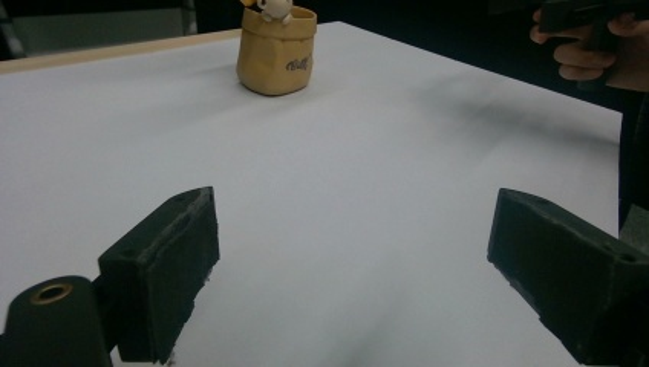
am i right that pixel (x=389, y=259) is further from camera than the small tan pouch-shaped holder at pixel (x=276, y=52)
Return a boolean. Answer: False
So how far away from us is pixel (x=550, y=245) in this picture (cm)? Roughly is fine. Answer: 8 cm or so.
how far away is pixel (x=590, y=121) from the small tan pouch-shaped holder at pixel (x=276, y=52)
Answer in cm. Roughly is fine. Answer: They're about 42 cm apart.
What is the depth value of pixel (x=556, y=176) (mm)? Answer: The depth is 314 mm.
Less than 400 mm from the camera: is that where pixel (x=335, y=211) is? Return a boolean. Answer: True
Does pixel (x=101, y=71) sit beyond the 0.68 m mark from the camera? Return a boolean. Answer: False
